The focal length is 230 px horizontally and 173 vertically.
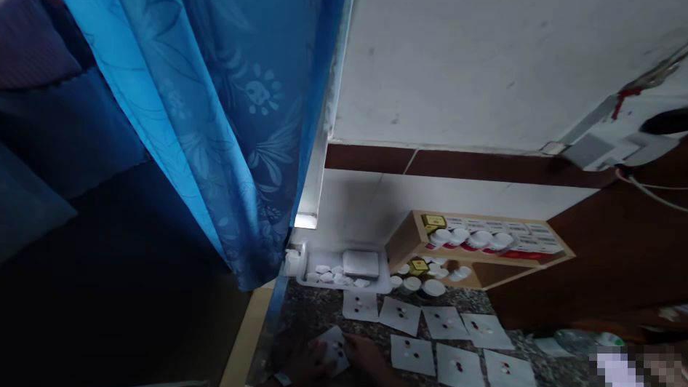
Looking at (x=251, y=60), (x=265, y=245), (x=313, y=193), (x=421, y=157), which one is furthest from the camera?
(x=265, y=245)

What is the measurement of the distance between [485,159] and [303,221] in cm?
48.1

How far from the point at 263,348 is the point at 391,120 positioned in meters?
0.728

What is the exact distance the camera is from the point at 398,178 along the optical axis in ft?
1.736

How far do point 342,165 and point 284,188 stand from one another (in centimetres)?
14.6

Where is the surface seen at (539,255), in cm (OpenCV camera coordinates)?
(43.3, 19.2, 60.4)

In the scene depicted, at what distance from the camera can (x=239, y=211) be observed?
495 mm

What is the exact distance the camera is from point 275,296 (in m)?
0.619

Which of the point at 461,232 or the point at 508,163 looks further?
the point at 461,232

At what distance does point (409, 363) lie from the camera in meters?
0.540

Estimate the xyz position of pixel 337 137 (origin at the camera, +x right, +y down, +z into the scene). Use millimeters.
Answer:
(-16, -137, 446)

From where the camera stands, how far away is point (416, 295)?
0.696 m

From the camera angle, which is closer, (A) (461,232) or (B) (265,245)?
(A) (461,232)

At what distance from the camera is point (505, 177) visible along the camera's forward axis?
0.521m

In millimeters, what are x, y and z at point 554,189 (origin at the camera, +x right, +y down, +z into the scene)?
(411, -6, 557)

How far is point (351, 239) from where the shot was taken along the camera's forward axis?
0.738 metres

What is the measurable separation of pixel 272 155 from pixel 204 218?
38.1 centimetres

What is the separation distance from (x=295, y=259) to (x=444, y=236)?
0.424 metres

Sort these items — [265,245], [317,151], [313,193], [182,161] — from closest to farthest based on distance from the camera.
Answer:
1. [182,161]
2. [317,151]
3. [313,193]
4. [265,245]

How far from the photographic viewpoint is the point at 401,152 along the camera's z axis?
0.471 metres

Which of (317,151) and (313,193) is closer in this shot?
(317,151)

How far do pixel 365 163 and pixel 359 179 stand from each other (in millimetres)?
59

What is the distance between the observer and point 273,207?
1.453ft
